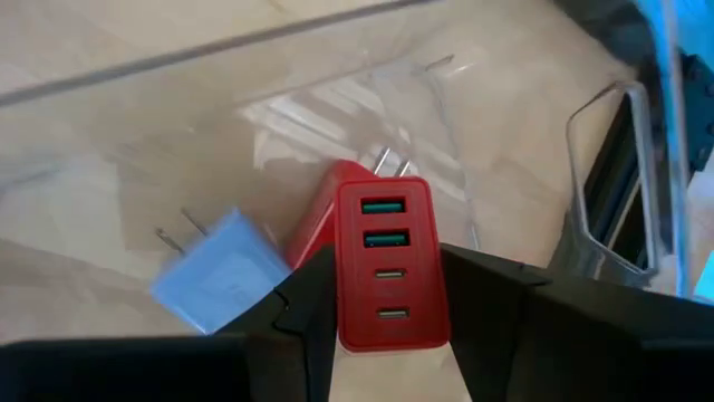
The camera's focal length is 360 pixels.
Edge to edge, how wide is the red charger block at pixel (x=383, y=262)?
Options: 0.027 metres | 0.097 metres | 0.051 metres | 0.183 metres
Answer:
0.027 metres
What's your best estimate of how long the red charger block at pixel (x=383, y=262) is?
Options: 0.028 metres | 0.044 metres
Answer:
0.044 metres
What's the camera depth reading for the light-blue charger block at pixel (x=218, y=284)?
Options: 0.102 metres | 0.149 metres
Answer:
0.149 metres
